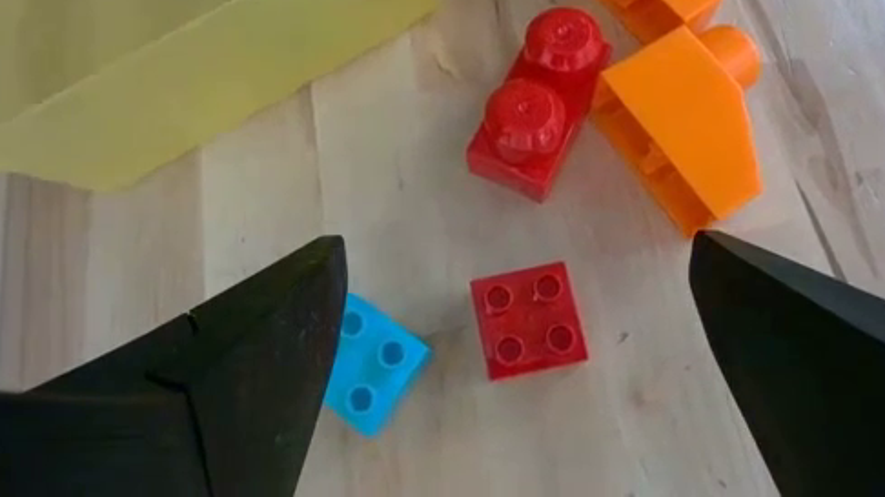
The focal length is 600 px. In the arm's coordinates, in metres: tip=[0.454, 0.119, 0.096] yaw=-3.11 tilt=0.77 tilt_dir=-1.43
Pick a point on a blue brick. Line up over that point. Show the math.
Blue brick: at (366, 363)
Spot straight below the gripper: (538, 329)
Gap right in the image ≈ -0.052 m
Gap up in the image ≈ -0.010 m
Image right, in the arm's axes = (cos(yaw), sin(yaw)) = (cos(-3.11), sin(-3.11)) = (-1.000, -0.032)
Image up, in the arm's axes = (-sin(yaw), cos(yaw)) = (0.032, -1.000)
Move = gap right · image right + gap up · image up = -0.052 · (-1.000, -0.032) + (-0.010) · (0.032, -1.000) = (0.052, 0.012) m
Goal = tip + move = (0.454, 0.119) + (0.052, 0.012) = (0.506, 0.131) m
Length of the move = √(0.052² + 0.012²) = 0.053 m
Already lined up (within 0.02 m)? 0.053 ≥ 0.02, so no
